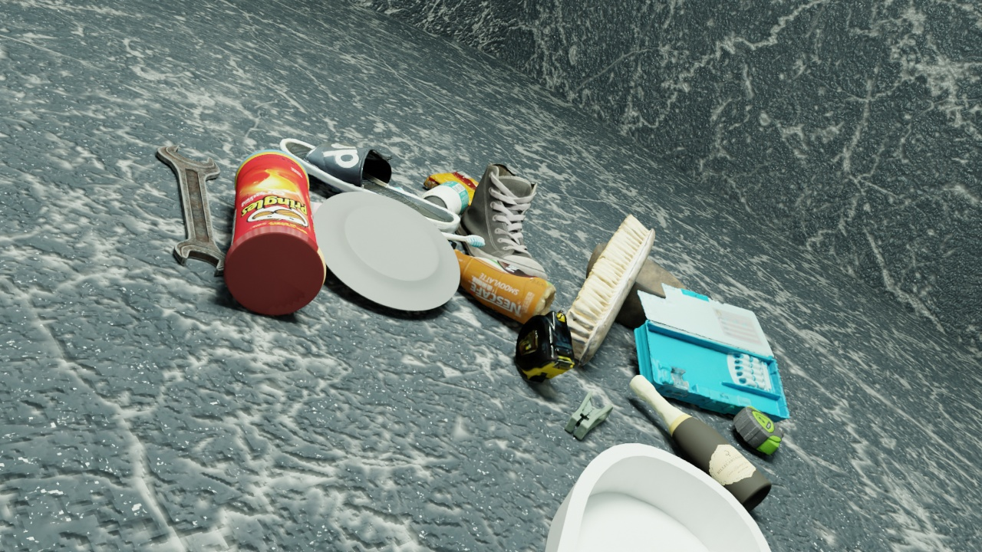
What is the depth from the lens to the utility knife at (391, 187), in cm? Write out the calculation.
Opposite edges: (336, 188), (405, 189)
Actual span across the line of sight ≈ 9.9 cm
Span in pixels = sqrt((405 - 336)^2 + (189 - 188)^2) = 69 px
Focal length ≈ 700 px
Distance = focal length * actual span / span in pixels = 700 * 9.9 / 69 = 100.4 cm
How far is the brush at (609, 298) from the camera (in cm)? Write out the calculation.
Opposite edges: (653, 229), (578, 364)
Actual span across the line of sight ≈ 19.9 cm
Span in pixels = sqrt((653 - 578)^2 + (364 - 229)^2) = 154 px
Distance = focal length * actual span / span in pixels = 700 * 19.9 / 154 = 90.5 cm
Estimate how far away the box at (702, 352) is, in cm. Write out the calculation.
Opposite edges: (638, 291), (788, 417)
Actual span across the line of sight ≈ 26.2 cm
Span in pixels = sqrt((788 - 638)^2 + (417 - 291)^2) = 196 px
Distance = focal length * actual span / span in pixels = 700 * 26.2 / 196 = 93.6 cm
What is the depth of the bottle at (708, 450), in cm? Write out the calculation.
Opposite edges: (629, 382), (764, 498)
Actual span across the line of sight ≈ 19.2 cm
Span in pixels = sqrt((764 - 629)^2 + (498 - 382)^2) = 178 px
Distance = focal length * actual span / span in pixels = 700 * 19.2 / 178 = 75.5 cm
